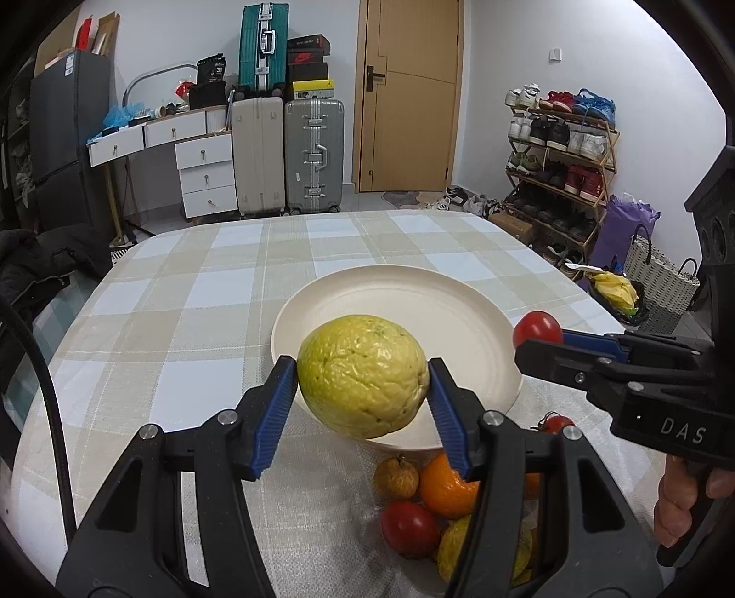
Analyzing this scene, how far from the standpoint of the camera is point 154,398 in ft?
0.630

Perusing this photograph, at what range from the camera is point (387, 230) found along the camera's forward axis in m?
0.506

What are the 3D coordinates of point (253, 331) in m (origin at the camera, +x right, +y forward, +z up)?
(-0.113, 0.280, -0.045)

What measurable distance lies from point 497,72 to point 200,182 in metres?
2.654

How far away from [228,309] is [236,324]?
0.031m

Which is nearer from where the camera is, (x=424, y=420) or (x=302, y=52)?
(x=424, y=420)

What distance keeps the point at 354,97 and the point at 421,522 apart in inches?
102.40

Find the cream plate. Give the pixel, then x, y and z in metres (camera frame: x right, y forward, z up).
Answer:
(460, 294), at (0.116, 0.318, -0.007)

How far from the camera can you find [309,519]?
0.136 metres

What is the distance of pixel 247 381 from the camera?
0.744 ft

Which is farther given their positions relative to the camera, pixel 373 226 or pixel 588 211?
pixel 588 211

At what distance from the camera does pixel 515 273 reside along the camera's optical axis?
0.415 m

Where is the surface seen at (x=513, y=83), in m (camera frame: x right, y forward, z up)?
(1.308, 1.681, 1.760)

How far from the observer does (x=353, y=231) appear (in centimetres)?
49.6

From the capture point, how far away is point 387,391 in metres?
0.094

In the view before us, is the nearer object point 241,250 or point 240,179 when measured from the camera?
point 241,250

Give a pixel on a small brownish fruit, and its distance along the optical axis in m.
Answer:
(396, 479), 0.146 m

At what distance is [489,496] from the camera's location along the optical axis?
0.046 meters

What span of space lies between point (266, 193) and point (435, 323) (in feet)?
5.650

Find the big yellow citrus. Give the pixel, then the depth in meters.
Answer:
(363, 375), 0.095 meters
